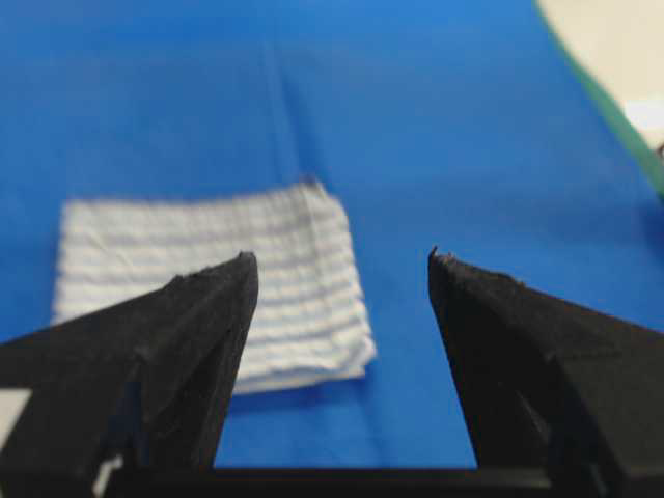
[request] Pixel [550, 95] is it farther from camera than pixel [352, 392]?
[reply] Yes.
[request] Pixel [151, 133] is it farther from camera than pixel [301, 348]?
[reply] Yes.
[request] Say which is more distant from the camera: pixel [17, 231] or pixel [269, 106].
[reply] pixel [269, 106]
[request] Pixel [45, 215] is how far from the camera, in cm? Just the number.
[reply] 46.4
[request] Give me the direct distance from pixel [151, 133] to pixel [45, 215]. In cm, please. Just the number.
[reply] 10.3
